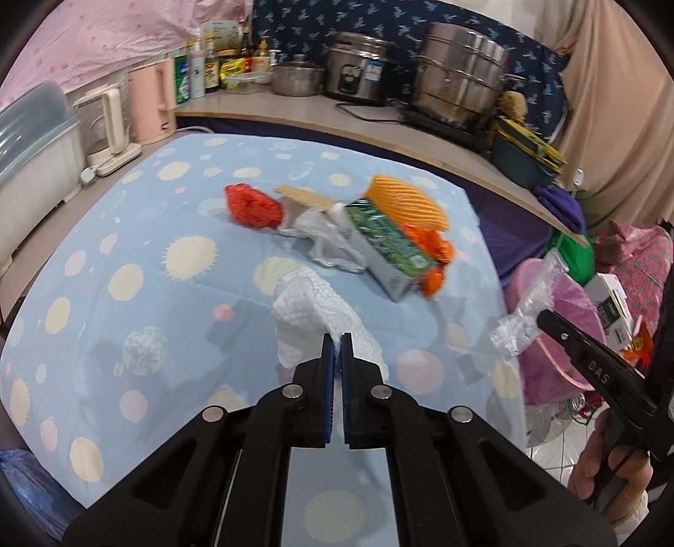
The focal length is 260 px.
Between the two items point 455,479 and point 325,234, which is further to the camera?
point 325,234

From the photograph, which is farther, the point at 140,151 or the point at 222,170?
the point at 140,151

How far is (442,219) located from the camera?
326mm

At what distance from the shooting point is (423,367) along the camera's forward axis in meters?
0.228

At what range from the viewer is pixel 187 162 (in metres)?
0.394

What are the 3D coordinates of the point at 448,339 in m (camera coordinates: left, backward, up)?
(-0.119, -0.253, -0.071)

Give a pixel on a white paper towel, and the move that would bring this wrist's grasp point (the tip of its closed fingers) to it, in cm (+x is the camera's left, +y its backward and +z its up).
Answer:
(308, 312), offset (1.6, -0.6, 1.4)

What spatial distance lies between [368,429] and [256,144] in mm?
538

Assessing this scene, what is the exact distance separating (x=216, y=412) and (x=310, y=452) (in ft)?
0.451

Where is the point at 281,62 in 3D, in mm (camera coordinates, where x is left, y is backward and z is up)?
(270, -912, 1010)

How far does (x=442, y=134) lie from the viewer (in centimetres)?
63.7

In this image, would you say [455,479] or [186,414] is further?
[186,414]

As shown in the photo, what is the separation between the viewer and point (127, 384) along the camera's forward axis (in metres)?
0.157

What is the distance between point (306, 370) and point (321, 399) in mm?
17

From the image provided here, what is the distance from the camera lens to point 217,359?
198 millimetres

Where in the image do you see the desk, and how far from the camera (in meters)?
[127,236], 0.259 meters

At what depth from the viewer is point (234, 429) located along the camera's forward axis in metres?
0.065

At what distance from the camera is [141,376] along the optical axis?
0.167m

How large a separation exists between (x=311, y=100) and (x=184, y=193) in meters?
0.577
